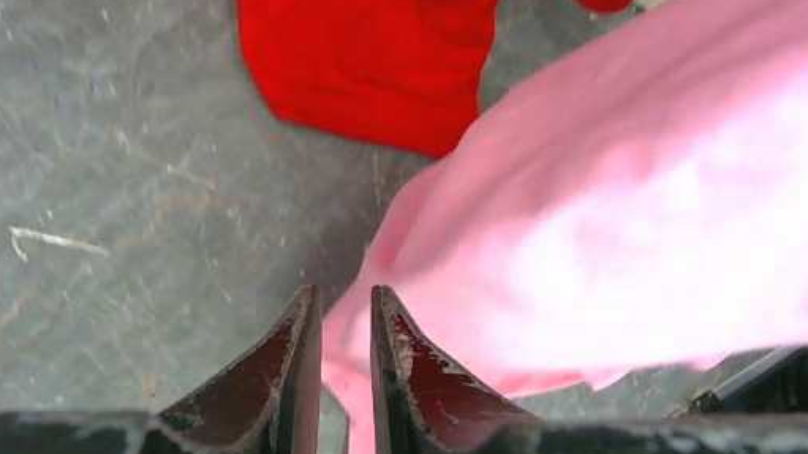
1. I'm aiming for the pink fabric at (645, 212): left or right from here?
right
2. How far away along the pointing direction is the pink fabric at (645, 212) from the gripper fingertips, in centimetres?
4.5
